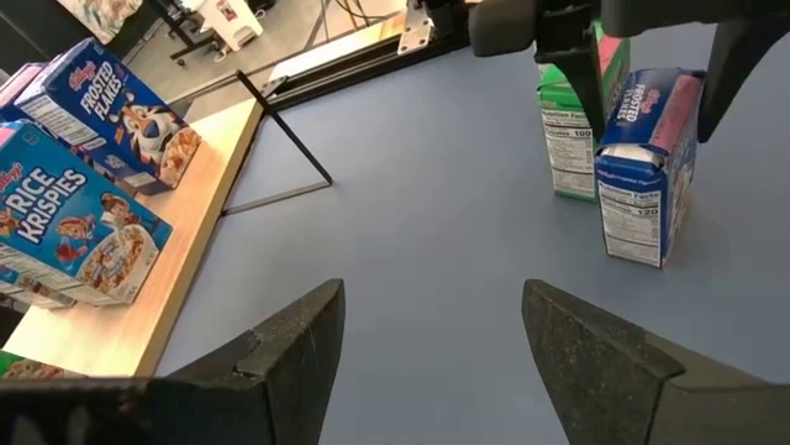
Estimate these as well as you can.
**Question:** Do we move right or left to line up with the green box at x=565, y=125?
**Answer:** right

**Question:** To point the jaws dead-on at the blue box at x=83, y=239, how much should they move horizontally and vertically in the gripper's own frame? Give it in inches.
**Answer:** left: 9.0, then down: 1.8

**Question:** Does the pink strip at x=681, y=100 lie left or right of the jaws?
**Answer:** right

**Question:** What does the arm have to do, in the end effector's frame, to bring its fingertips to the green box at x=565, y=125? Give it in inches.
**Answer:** right: 4.3, then up: 1.0, then forward: 7.8

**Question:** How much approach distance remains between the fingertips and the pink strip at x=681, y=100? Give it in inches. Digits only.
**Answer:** 5.2

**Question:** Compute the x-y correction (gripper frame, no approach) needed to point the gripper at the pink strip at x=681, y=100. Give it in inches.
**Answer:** right: 5.7, then up: 1.8

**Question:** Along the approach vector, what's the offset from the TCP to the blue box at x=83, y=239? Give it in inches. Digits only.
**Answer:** 6.1

